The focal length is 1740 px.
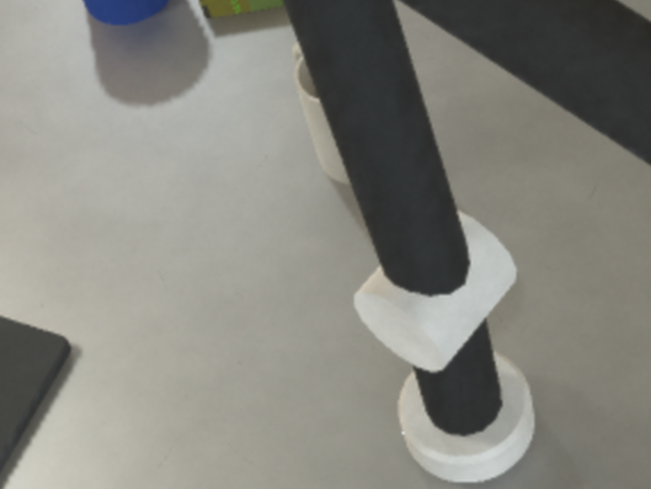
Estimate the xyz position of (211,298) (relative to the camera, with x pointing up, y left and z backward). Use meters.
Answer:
(-0.041, 0.087, -1.331)

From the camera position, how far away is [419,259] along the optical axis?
1.01 m

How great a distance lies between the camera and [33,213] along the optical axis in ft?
4.63

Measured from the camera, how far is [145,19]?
59.43 inches

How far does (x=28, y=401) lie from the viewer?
1.29 metres

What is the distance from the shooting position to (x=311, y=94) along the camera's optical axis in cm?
134.7

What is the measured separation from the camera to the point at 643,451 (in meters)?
1.19

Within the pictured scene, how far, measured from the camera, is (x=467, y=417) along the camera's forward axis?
3.822ft

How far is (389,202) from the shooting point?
0.97 m

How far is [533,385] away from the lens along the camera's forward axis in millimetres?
1238
